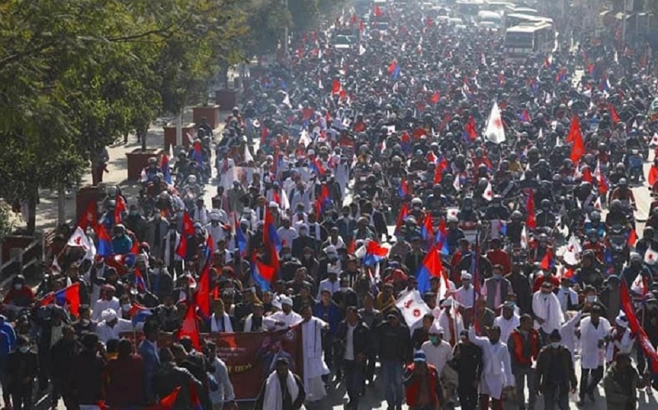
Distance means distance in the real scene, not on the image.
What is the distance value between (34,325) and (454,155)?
573 inches

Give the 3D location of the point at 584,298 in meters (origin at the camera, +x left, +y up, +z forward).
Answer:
(-2.88, -1.05, 18.03)

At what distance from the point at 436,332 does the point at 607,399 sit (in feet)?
5.66

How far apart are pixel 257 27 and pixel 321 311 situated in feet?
144

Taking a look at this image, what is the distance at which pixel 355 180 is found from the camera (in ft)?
99.1

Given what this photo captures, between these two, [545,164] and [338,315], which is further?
[545,164]

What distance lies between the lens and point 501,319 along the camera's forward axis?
16.2m

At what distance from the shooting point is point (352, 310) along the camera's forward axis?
639 inches

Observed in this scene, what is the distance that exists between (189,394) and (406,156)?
18650mm

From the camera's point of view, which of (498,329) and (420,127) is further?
(420,127)

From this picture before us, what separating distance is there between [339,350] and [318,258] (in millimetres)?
3447

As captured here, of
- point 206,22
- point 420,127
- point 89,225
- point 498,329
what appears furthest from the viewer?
point 420,127

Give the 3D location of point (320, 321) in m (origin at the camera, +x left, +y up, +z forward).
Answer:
(0.09, -1.17, 16.06)

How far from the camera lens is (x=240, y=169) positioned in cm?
2767

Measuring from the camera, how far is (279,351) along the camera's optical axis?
51.9ft

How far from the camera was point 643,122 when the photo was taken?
40250 mm

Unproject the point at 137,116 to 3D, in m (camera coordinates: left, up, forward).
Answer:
(3.80, 1.75, 31.69)

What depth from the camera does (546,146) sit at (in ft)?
108

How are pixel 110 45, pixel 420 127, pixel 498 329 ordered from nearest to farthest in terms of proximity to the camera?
pixel 498 329
pixel 110 45
pixel 420 127

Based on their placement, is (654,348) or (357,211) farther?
(357,211)

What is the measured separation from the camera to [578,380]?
17.7m

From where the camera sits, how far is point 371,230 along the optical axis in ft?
73.0

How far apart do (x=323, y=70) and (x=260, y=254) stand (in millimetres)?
37555
